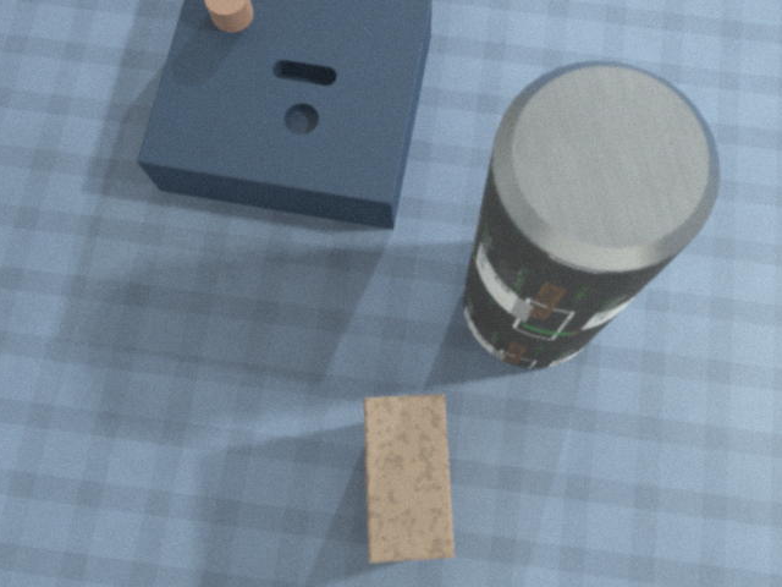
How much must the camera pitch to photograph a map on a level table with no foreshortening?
Approx. 15 degrees.
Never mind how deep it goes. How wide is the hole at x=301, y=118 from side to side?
Approx. 0.013 metres.
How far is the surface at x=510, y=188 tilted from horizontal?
Approx. 45 degrees.
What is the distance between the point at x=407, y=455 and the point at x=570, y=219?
Approx. 0.093 metres.
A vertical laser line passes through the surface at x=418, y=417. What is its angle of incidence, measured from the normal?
Approx. 0 degrees.
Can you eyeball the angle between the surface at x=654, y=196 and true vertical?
Approx. 90 degrees.
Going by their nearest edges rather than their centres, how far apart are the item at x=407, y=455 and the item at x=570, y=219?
Approx. 0.030 metres.
